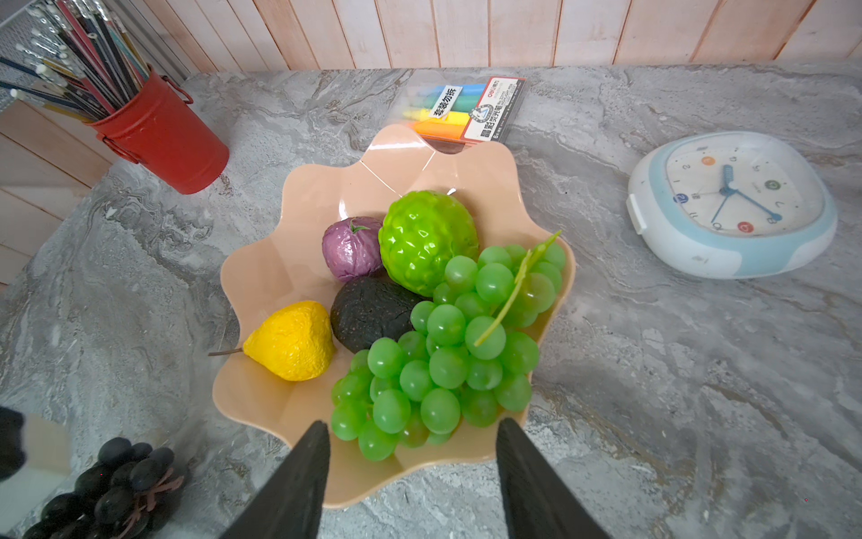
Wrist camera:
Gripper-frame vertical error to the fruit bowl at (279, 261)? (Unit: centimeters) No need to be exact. Down by 3 centimeters.
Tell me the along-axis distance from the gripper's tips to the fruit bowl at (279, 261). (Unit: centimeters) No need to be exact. Approx. 18 centimeters.
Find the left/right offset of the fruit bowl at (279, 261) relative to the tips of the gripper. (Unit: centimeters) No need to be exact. Left by 11 centimeters.
